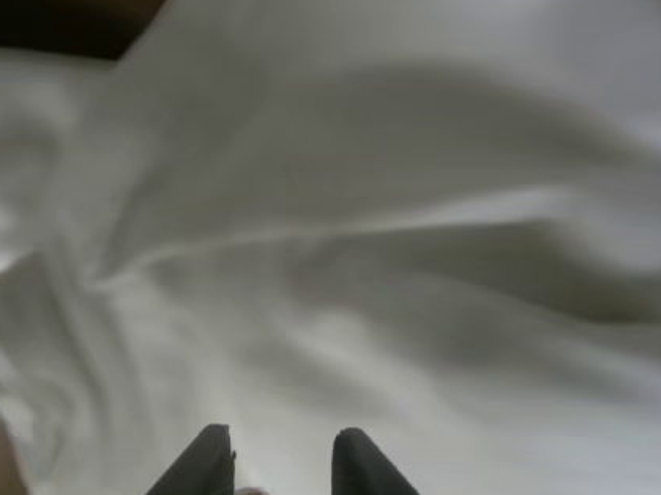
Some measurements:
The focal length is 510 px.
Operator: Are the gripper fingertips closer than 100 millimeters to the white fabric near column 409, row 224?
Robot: yes
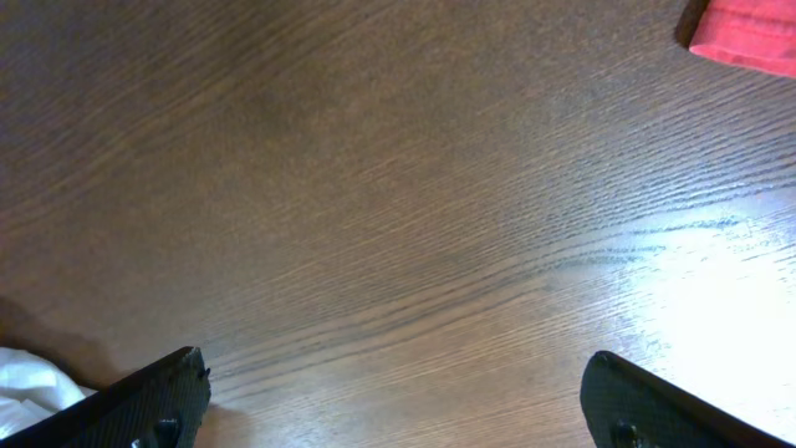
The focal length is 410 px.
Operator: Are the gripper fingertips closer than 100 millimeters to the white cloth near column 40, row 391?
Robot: no
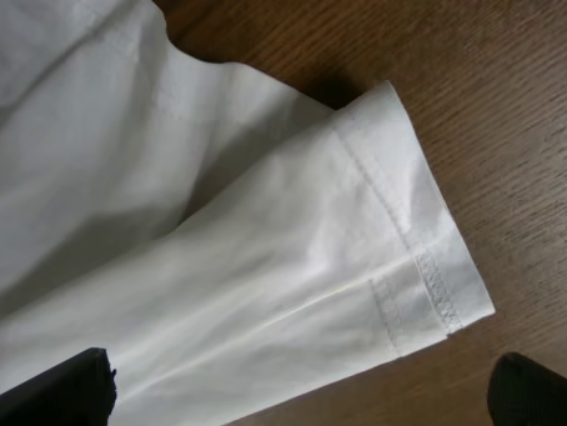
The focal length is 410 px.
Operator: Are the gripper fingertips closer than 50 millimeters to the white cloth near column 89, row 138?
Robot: no
